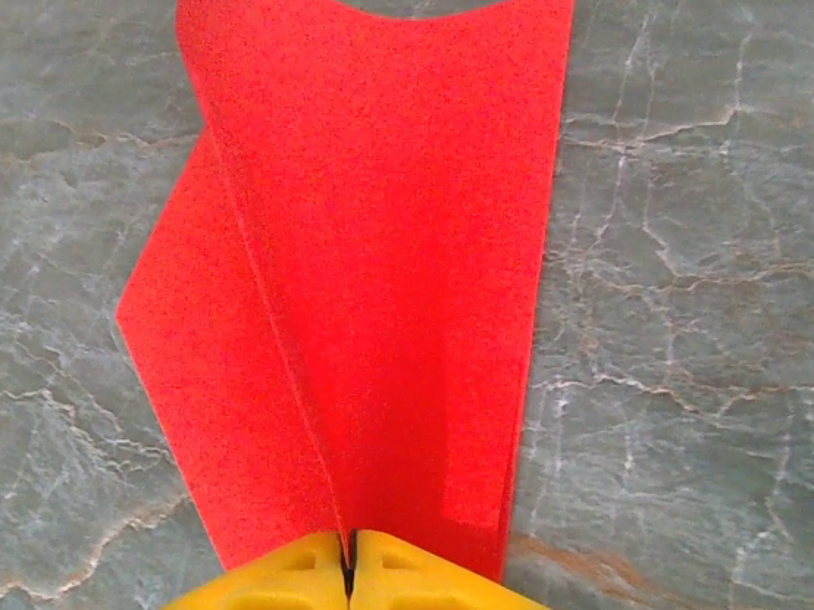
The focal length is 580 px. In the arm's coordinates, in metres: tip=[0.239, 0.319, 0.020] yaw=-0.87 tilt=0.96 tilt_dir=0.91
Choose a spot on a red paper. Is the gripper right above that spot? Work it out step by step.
Red paper: pixel (346, 357)
Spot straight below the gripper: (365, 566)
Error right in the picture ≈ -0.003 m
Error up in the picture ≈ 0.039 m
Picture right, in the arm's axes = (cos(yaw), sin(yaw)) = (cos(-0.87), sin(-0.87)) = (0.645, -0.764)
Picture up, in the arm's axes = (-sin(yaw), cos(yaw)) = (0.764, 0.645)
Move = error right * picture right + error up * picture up = -0.003 * (0.645, -0.764) + 0.039 * (0.764, 0.645) = (0.028, 0.027) m
Target = tip + move = (0.239, 0.319) + (0.028, 0.027) = (0.267, 0.346) m
Distance to move = sqrt(0.028^2 + 0.027^2) = 0.039 m
Lined up (within 0.02 m)? 0.039 >= 0.02, so no
